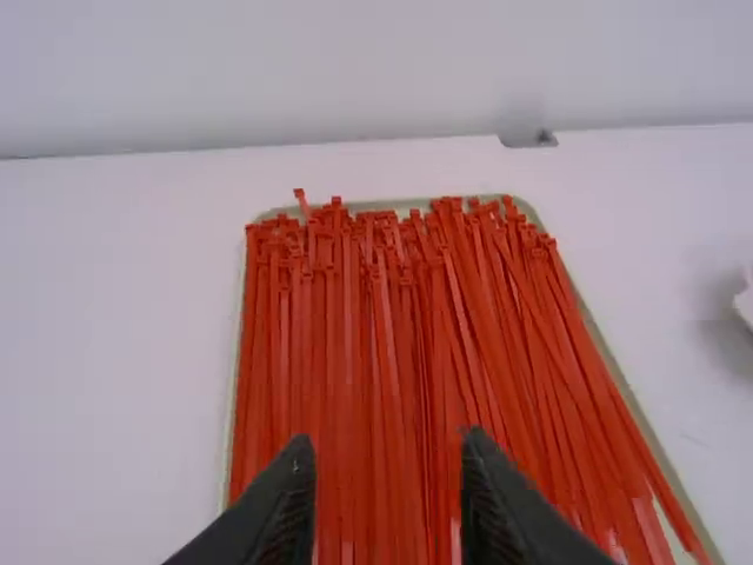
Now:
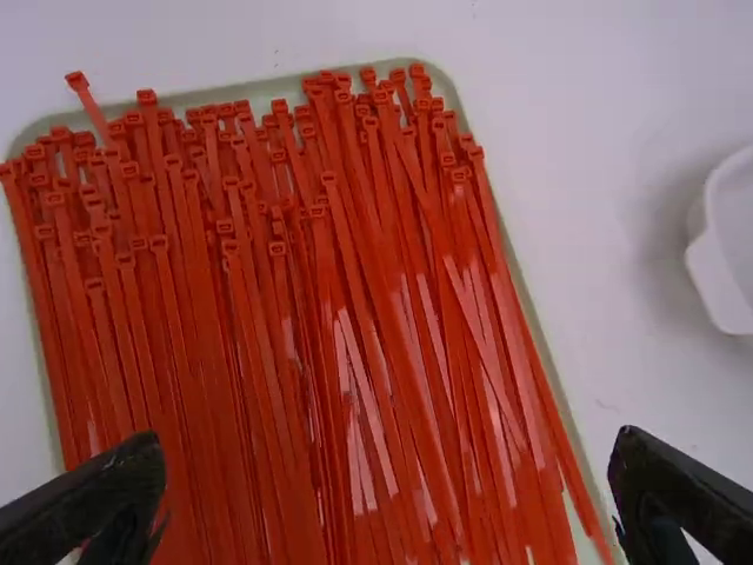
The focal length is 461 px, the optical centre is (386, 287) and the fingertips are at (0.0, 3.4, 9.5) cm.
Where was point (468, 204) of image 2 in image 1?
[546, 272]
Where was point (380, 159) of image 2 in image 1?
[481, 242]
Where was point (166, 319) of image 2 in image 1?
[325, 313]
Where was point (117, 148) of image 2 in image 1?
[314, 221]
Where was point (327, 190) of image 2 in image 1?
[443, 254]
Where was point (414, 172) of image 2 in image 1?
[505, 251]
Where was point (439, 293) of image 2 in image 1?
[524, 326]
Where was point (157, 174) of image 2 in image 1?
[335, 236]
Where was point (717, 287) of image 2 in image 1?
out of view
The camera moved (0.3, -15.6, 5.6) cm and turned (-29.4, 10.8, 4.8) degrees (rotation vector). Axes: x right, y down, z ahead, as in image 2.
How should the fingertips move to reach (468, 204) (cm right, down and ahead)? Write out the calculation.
Same point in image 1: (546, 272)
Lens distortion: small
With the camera's turn undone = (546, 272) rotated by (29.4, -10.8, -4.8) degrees = (458, 2)
Shift in y = 2 - 204 = -202 px
Pixels from centre = 2 - 287 = -285 px
Depth = (focal length × move down - pixels from centre × move ahead) / shift = (461 × (-15.6) - (-285) × 5.6) / (-202) = (-7191.6 - (-1596)) / (-202) = -5595.6 / (-202) = 27.7 cm
Right of the camera = (x - centre x) × depth / focal length = (468 - 386) × 27.7 / 461 = 4.9 cm
Down from the camera = (y - centre y) × depth / focal length = (204 - 287) × 27.7 / 461 = -5.0 cm
From the fingertips = (right, down, depth) - fingertips = (4.9, -5.0, 27.7) - (0.0, 3.4, 9.5) = (4.9, -8.4, 18.2) cm
Would the fingertips close on that exact spot? no
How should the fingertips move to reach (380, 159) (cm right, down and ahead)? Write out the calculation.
Same point in image 1: (481, 242)
Lens distortion: small
With the camera's turn undone = (481, 242) rotated by (29.4, -10.8, -4.8) degrees = (385, -38)
Shift in y = -38 - 159 = -197 px
Pixels from centre = -38 - 287 = -325 px
Depth = (focal length × move down - pixels from centre × move ahead) / shift = (461 × (-15.6) - (-325) × 5.6) / (-197) = (-7191.6 - (-1820)) / (-197) = -5371.6 / (-197) = 27.3 cm
Right of the camera = (x - centre x) × depth / focal length = (380 - 386) × 27.3 / 461 = -0.4 cm
Down from the camera = (y - centre y) × depth / focal length = (159 - 287) × 27.3 / 461 = -7.6 cm
From the fingertips = (right, down, depth) - fingertips = (-0.4, -7.6, 27.3) - (0.0, 3.4, 9.5) = (-0.4, -11.0, 17.8) cm
Would the fingertips close on that exact spot? no
